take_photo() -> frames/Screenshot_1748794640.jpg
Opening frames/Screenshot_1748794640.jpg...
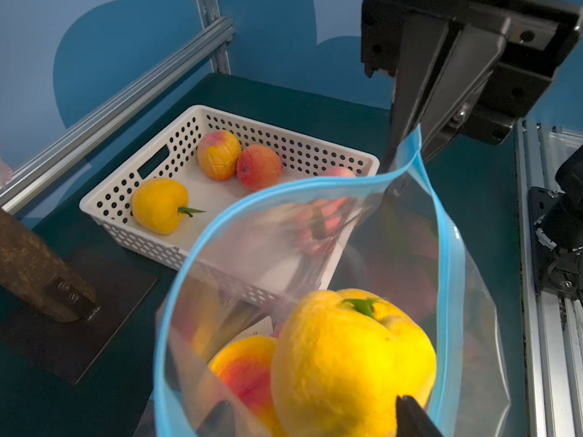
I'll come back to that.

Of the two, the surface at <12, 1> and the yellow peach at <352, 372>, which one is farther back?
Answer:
The surface at <12, 1>.
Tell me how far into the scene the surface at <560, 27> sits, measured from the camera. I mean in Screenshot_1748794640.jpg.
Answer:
Roughly 12.7 centimetres.
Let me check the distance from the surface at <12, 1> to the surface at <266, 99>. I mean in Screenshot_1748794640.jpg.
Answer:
Roughly 39.1 centimetres.
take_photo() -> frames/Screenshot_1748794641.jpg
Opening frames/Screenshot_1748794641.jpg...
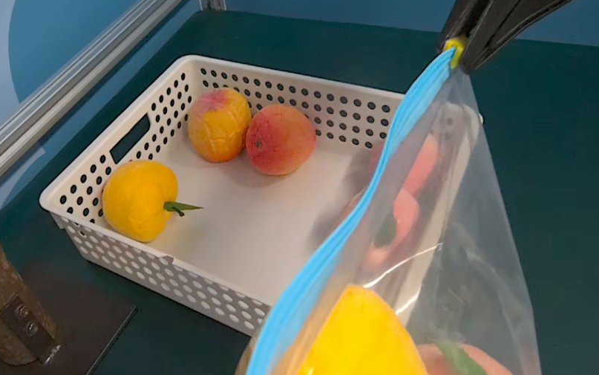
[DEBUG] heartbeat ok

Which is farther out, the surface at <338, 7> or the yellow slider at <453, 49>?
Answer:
The surface at <338, 7>.
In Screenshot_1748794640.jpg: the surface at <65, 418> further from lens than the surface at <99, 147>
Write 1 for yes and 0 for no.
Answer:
0
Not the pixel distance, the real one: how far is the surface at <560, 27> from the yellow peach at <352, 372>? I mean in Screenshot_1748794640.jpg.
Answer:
Roughly 16.3 centimetres.
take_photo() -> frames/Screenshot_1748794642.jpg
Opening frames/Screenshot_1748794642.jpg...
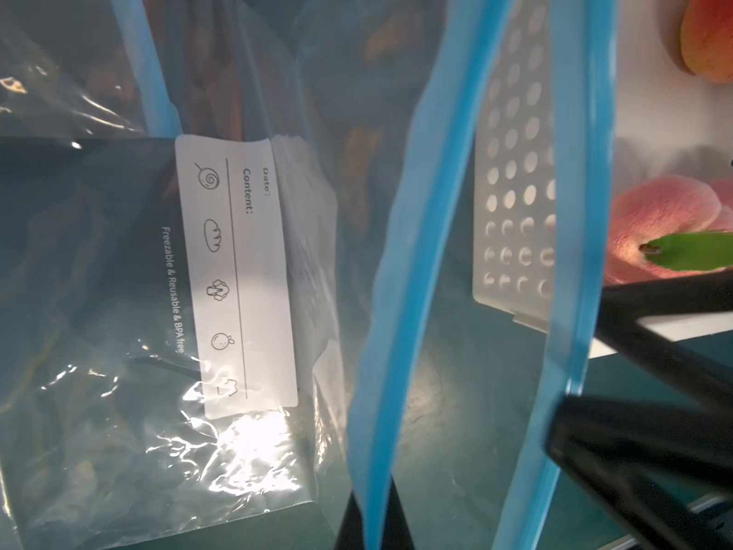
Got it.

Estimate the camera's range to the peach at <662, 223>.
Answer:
Roughly 19.6 centimetres.
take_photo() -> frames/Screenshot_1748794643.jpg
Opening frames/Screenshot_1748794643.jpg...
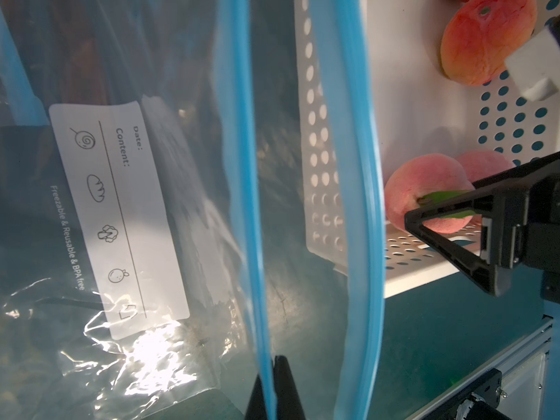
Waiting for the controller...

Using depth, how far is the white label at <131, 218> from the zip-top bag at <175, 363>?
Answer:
Roughly 10.7 centimetres.
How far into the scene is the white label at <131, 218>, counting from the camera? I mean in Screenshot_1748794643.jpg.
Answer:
Roughly 15.2 centimetres.
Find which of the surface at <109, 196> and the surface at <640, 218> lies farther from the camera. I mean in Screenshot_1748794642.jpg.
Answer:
The surface at <640, 218>.
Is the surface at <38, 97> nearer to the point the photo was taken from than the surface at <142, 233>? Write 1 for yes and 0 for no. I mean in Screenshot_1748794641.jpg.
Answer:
0
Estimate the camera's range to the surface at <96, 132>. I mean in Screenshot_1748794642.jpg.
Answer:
Roughly 14.6 centimetres.
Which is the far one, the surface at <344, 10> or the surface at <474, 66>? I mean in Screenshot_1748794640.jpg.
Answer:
The surface at <344, 10>.
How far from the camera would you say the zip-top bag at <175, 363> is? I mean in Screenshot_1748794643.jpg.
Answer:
Roughly 17.0 centimetres.
